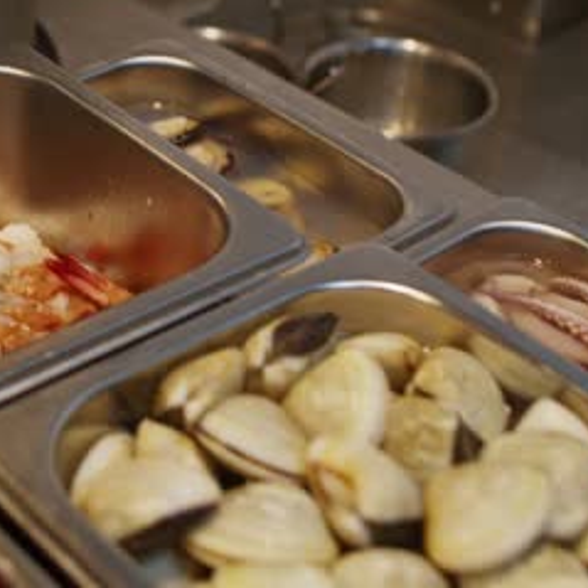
Which is nearest the camera out of the spot at [318, 175] and the spot at [522, 463]? the spot at [522, 463]
Need depth of the clam shell at pixel [264, 530] from the camera. Round it. around 24 inches
What's the camera depth reading for the spot at [1, 30]? Round it. around 32 inches
Checking: how far is the spot at [153, 350] from my camera right now? Round it. around 26 inches
Based on this photo, what's the distance between the spot at [1, 30] and the clam shell at pixel [264, 530]? Round it. around 11 inches
Give me the direct distance from the spot at [522, 463] to the spot at [153, 350]. Round it. around 5 inches
